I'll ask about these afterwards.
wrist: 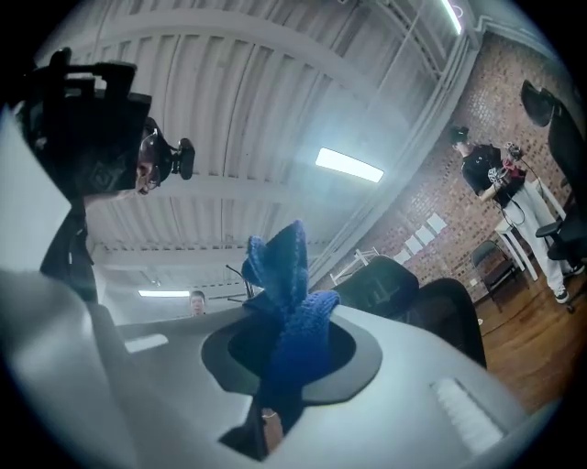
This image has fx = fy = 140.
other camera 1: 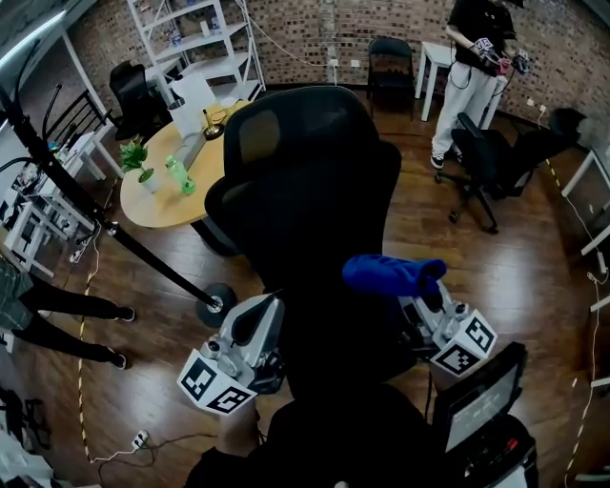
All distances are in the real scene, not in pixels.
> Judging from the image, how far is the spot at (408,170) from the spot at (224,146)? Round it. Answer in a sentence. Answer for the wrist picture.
As the crow flies, the spot at (408,170) to the spot at (224,146) is 3.0 meters.
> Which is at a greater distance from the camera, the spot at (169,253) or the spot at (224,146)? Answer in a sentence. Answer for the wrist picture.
In terms of distance to the camera, between the spot at (169,253) and the spot at (224,146) the larger belongs to the spot at (169,253).
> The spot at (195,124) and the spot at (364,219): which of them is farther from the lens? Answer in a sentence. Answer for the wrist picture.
Comparing the spot at (364,219) and the spot at (195,124), the more distant object is the spot at (364,219).
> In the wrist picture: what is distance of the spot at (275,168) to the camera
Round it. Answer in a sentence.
Measured from the camera, the spot at (275,168) is 1.8 meters away.
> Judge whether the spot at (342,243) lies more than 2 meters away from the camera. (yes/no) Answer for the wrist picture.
Yes.
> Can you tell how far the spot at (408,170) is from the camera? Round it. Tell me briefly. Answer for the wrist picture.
The scene depth at the spot at (408,170) is 2.0 meters.
